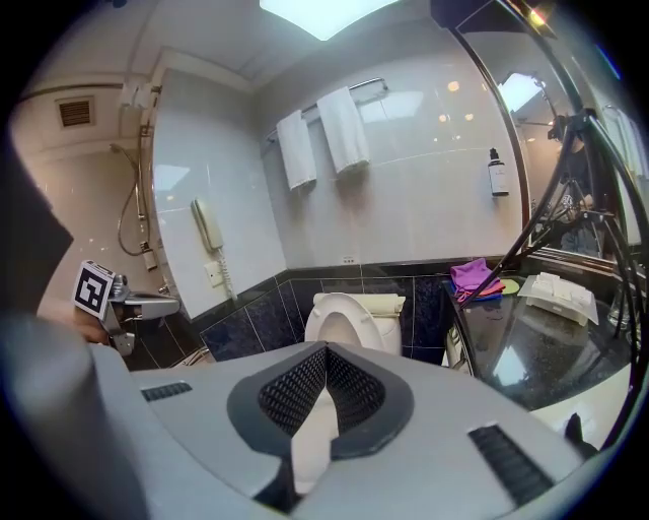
point (342, 129)–point (282, 159) distance (meters):
0.384
point (373, 242) distance from lens (meters):
0.628
depth to point (282, 159) (meters):
0.696
distant one of point (303, 303), point (342, 129):
point (303, 303)
depth to point (200, 205) (meters):
0.451
